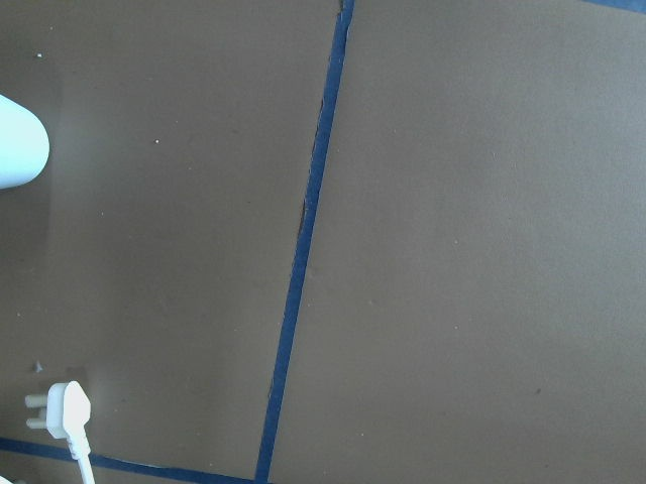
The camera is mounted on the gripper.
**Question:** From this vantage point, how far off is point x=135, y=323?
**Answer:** 340 mm.

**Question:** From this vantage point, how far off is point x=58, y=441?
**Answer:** 346 mm.

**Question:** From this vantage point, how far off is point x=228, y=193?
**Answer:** 333 mm.

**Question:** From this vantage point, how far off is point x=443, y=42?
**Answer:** 326 mm.

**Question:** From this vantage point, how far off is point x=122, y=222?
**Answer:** 334 mm.

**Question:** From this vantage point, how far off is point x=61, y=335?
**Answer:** 340 mm.

